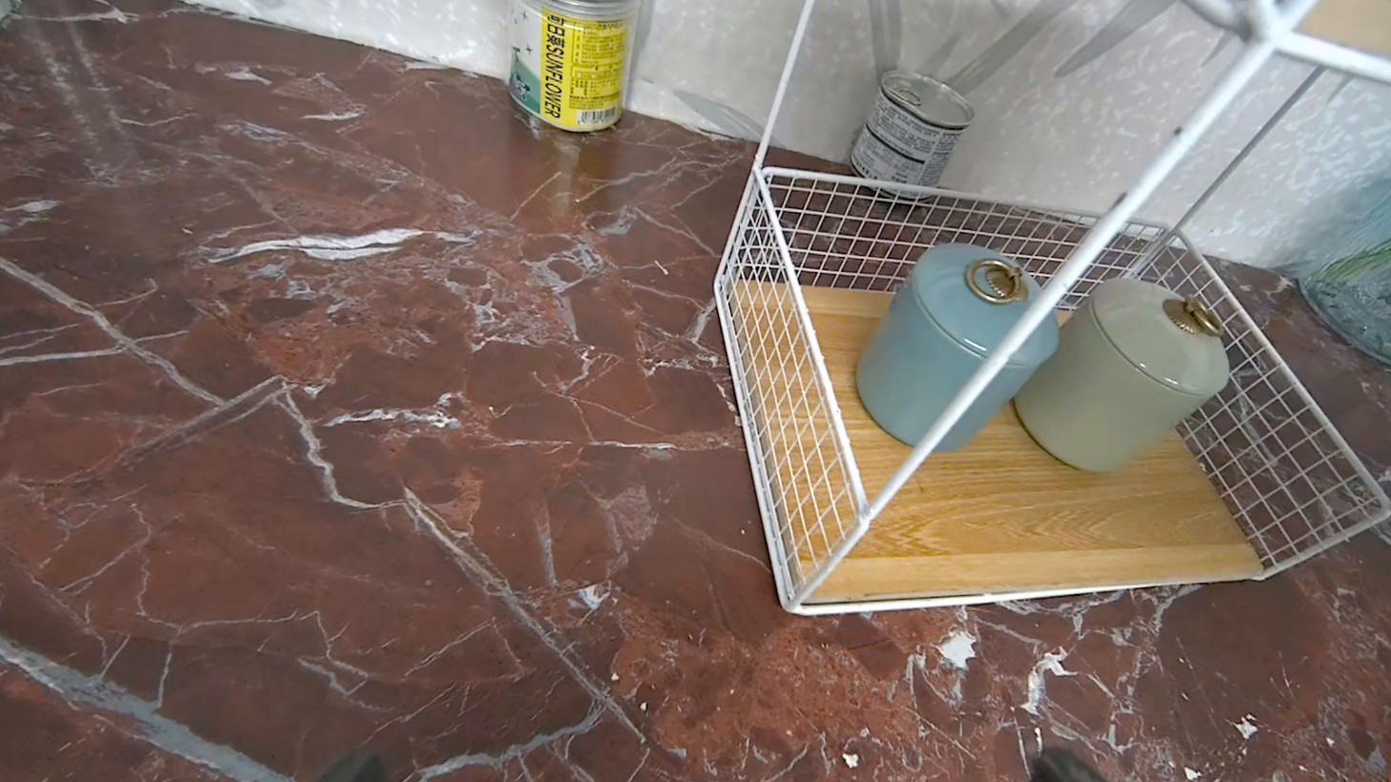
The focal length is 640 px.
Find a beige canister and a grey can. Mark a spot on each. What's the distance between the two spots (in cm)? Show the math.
Beige canister: pixel (1133, 370), depth ~ 31.1 cm
Grey can: pixel (916, 120), depth ~ 46.5 cm
Gap across the image ~ 18.8 cm
Depth gap = 46.5 - 31.1 = 15.4 cm
Total distance = sqrt(gap across the image**2 + depth gap**2) = sqrt(18.8**2 + 15.4**2) = 24.3 cm
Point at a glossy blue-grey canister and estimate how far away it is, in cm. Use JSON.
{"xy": [968, 291], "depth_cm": 30.0}
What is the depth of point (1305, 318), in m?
0.582
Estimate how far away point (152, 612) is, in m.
0.230
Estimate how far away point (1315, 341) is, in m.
0.562
